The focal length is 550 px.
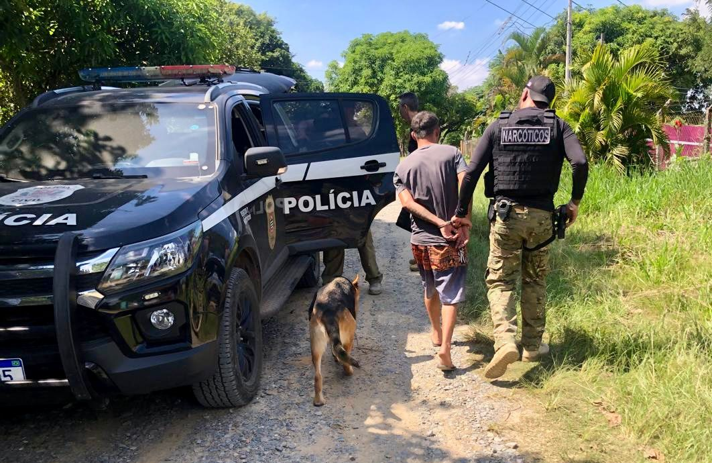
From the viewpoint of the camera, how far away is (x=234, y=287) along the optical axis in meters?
3.22

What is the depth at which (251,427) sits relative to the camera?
3.23 metres

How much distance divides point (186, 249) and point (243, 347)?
36.6 inches

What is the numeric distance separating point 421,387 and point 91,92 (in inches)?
130

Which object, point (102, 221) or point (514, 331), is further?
point (514, 331)

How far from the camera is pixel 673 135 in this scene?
459 inches

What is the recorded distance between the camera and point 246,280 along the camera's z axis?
11.3ft

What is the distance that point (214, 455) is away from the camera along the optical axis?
117 inches

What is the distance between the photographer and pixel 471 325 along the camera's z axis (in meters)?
4.76

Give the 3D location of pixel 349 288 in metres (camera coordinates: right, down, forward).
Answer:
(-0.05, 0.43, 4.10)

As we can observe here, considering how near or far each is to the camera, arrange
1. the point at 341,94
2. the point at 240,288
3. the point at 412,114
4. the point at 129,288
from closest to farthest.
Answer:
the point at 129,288 → the point at 240,288 → the point at 341,94 → the point at 412,114

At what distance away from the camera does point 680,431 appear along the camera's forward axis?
2.82 m

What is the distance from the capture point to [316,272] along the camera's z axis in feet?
20.2

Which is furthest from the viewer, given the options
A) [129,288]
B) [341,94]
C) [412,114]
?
[412,114]

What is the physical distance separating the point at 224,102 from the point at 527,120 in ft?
7.02

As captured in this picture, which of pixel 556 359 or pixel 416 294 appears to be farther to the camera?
pixel 416 294

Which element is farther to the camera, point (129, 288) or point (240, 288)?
point (240, 288)

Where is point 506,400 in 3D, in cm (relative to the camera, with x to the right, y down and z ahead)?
(96, 108, 351)

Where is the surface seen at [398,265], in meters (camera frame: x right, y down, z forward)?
(0.54, 0.43, 6.98)

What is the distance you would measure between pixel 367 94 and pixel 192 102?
1.66m

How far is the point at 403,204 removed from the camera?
393 centimetres

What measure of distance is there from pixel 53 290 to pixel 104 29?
5.61m

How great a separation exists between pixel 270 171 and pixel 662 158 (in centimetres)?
688
